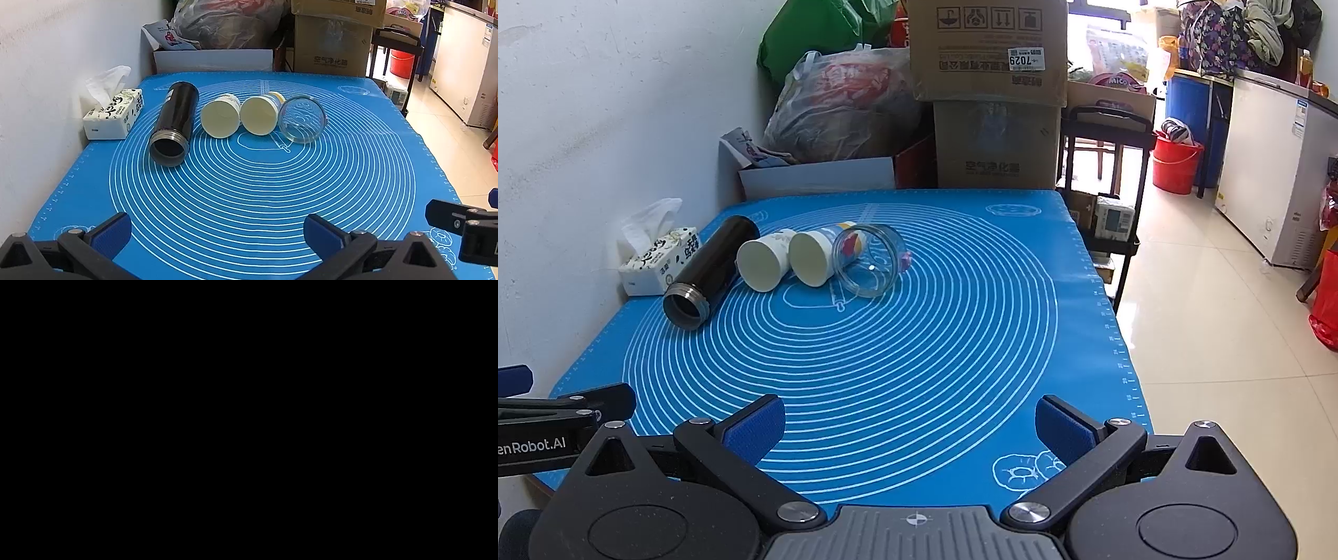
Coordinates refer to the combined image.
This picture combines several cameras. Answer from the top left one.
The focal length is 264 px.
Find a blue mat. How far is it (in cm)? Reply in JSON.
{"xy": [253, 197], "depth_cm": 35.5}
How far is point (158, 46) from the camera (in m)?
0.81
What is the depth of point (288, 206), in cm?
33.8
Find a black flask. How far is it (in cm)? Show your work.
Location: (173, 122)
Edge pixels: (158, 117), (192, 131)
Apparent size = sqrt((192 - 158)^2 + (131 - 117)^2) = 37 px
Actual size: about 6.1 cm
Depth = focal length * actual size / apparent size = 264 * 6.1 / 37 = 43.5 cm
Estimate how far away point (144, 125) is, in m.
0.53
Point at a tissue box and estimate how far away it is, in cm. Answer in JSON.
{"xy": [113, 119], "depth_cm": 46.2}
